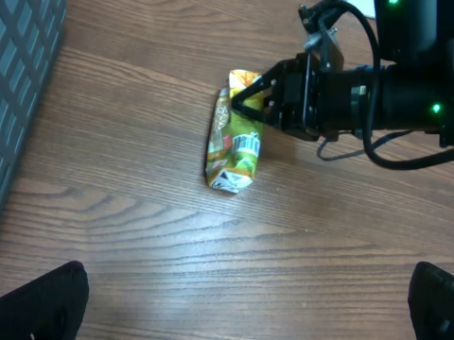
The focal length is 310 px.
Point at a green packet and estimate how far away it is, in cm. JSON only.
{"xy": [236, 132], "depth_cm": 32.2}
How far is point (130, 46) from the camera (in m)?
0.375
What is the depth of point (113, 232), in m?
0.310
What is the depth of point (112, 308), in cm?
29.1
